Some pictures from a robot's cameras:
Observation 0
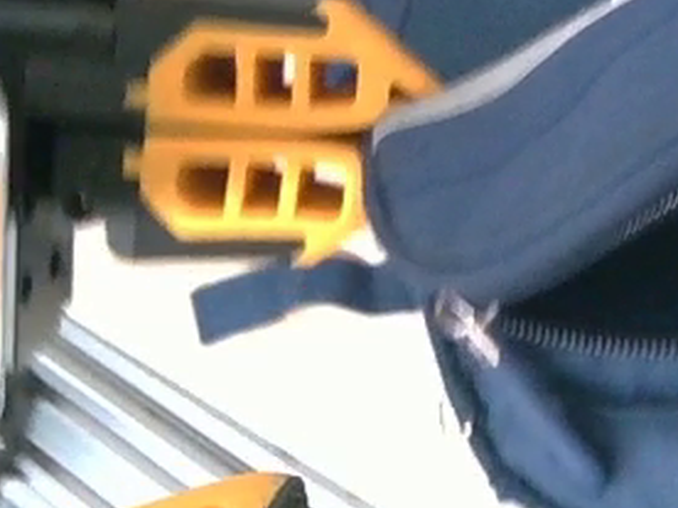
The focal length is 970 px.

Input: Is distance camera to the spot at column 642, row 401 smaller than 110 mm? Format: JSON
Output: {"result": false}
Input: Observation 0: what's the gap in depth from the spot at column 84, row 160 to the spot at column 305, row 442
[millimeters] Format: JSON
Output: {"result_mm": 206}
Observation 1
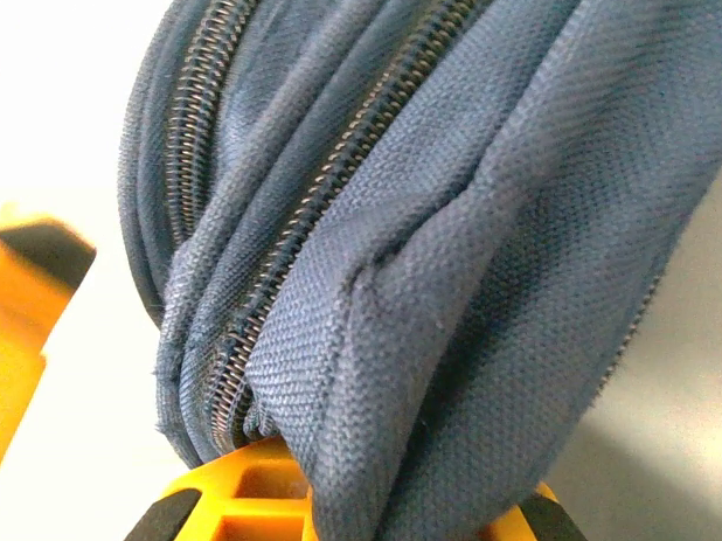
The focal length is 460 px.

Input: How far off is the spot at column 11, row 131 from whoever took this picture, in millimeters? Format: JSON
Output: {"result_mm": 522}
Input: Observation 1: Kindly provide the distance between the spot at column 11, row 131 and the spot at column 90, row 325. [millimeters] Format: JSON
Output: {"result_mm": 245}
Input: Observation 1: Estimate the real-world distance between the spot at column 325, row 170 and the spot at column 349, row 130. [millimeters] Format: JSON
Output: {"result_mm": 7}
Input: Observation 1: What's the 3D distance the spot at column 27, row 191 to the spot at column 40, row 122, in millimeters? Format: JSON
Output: {"result_mm": 84}
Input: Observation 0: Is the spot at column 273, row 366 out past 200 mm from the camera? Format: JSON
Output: {"result": true}
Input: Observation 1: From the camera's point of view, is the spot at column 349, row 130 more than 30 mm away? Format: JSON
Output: {"result": true}
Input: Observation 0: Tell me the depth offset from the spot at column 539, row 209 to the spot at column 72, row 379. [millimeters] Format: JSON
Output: {"result_mm": 339}
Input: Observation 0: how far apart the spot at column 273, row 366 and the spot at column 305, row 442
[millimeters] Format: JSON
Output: {"result_mm": 34}
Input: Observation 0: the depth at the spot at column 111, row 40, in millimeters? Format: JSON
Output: {"result_mm": 190}
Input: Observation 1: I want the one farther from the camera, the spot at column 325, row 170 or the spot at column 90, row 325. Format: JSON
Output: {"result": "spot at column 90, row 325"}
